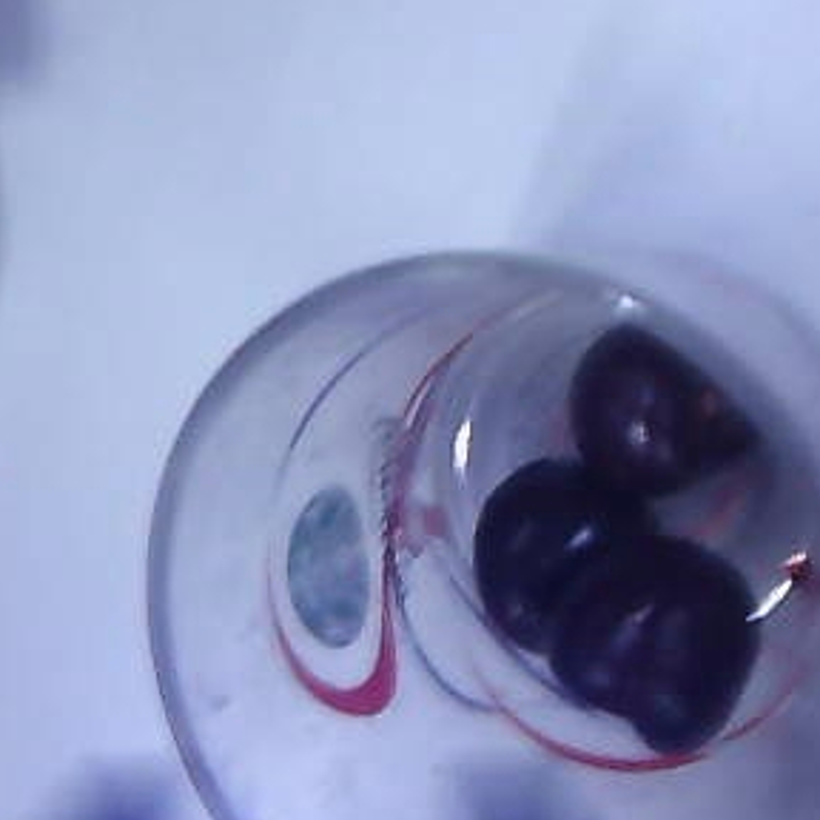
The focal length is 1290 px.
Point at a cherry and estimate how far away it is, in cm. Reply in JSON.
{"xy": [550, 516], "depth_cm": 19.2}
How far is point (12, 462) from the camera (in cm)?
26.2
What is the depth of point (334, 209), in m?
0.24
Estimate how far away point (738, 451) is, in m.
0.20
